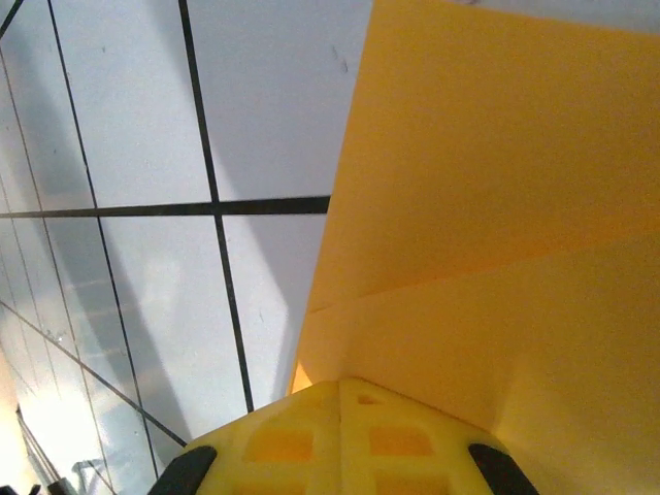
Seen from the camera, the surface at (50, 400) lies at a depth of 39 centimetres.
In this image, the depth of the surface at (47, 139) is roughly 21 centimetres.
Measured from the camera, the surface at (314, 365) is 10 centimetres away.
The surface at (360, 444) and the surface at (314, 365) sit about 4 centimetres from each other.
The surface at (543, 385) lies at roughly 6 centimetres from the camera.
From the surface at (39, 264) to the surface at (543, 385) it is 33 centimetres.
Of the surface at (354, 94) and the surface at (39, 264), the one nearer the lens is the surface at (354, 94).
